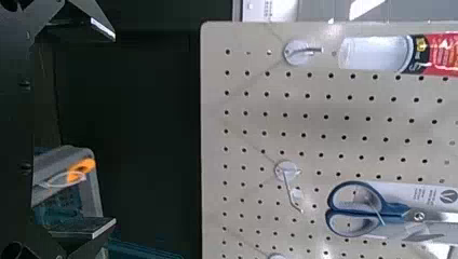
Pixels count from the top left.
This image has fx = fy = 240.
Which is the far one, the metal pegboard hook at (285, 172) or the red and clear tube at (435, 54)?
The metal pegboard hook
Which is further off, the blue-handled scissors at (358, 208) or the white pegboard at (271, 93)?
The white pegboard
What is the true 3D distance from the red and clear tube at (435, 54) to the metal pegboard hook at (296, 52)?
5.8 inches
